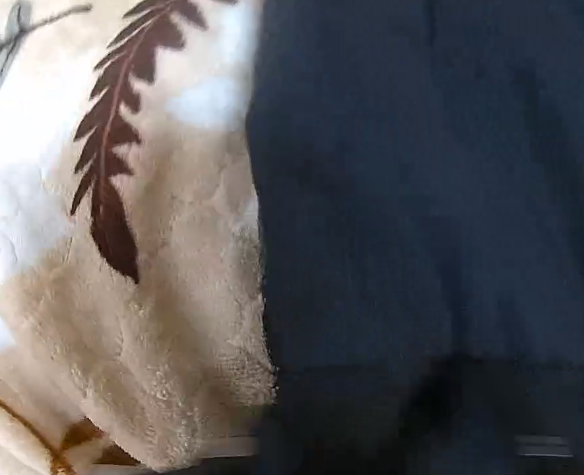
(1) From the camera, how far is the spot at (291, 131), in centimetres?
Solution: Around 8.9 cm
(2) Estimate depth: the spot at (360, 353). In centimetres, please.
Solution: Around 8.1 cm
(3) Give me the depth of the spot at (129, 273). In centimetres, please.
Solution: Around 8.7 cm
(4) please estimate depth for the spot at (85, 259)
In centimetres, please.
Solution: Around 8.7 cm
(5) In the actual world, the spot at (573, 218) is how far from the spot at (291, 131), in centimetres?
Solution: Around 7.3 cm
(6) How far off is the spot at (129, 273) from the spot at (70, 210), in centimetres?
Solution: Around 2.3 cm
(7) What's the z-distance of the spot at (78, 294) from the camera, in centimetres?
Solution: Around 8.5 cm
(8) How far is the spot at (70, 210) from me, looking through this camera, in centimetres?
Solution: Around 8.9 cm
